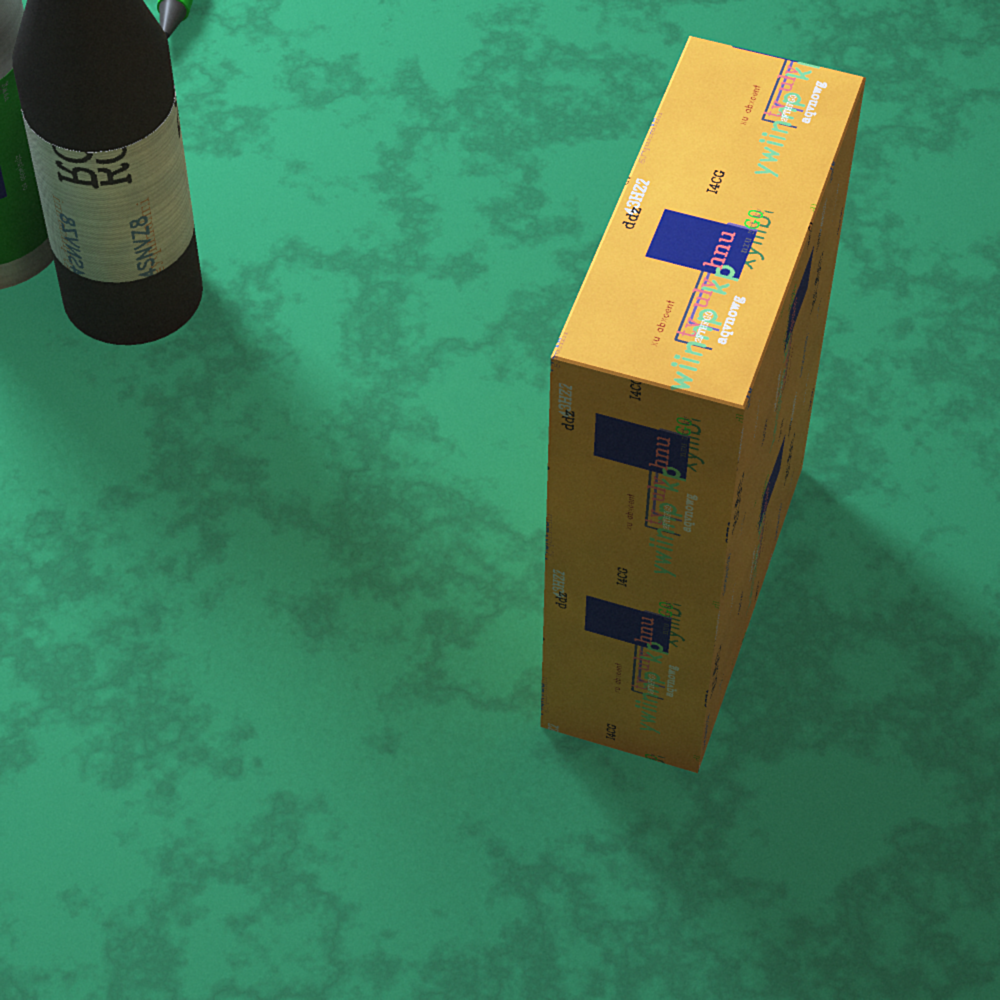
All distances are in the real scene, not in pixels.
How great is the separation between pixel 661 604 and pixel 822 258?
0.132 metres

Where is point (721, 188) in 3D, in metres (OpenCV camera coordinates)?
(0.072, -0.101, 0.804)

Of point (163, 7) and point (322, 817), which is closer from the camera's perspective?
point (322, 817)

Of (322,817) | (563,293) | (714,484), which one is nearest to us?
(714,484)

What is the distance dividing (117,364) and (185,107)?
15.3 centimetres

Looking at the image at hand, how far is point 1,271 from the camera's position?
1.059 meters

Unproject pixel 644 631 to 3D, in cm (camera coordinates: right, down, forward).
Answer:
(5.0, 4.6, 86.3)

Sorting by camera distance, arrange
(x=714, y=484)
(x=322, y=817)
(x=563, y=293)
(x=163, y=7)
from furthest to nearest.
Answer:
(x=163, y=7), (x=563, y=293), (x=322, y=817), (x=714, y=484)

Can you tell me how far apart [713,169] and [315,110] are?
0.364m

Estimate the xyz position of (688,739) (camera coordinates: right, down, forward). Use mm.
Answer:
(69, 87, 908)

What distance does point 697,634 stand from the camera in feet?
2.800

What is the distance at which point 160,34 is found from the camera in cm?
95.2

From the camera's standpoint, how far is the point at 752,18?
116.8 cm

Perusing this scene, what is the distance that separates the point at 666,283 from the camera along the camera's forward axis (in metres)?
0.780

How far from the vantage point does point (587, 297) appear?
776 millimetres

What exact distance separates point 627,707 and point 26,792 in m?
0.224

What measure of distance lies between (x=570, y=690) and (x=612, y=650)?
0.037m

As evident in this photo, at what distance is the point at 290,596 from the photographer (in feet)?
3.192

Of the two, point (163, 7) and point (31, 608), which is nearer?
point (31, 608)

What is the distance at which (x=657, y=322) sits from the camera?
770mm

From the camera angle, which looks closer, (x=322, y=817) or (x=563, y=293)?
(x=322, y=817)

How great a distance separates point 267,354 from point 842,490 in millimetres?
246

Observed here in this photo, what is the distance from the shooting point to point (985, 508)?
0.999 meters
